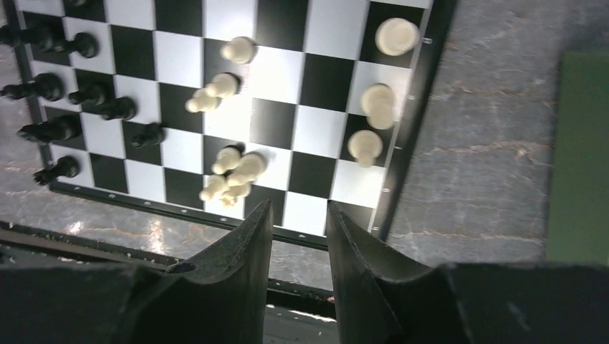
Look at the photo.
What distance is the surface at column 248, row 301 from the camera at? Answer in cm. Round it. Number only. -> 8
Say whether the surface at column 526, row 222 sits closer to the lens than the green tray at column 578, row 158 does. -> No.
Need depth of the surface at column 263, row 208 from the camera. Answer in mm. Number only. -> 133
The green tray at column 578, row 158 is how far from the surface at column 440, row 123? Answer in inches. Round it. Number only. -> 3
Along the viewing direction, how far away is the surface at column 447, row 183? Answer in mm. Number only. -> 219
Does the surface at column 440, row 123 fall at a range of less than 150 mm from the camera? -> No.
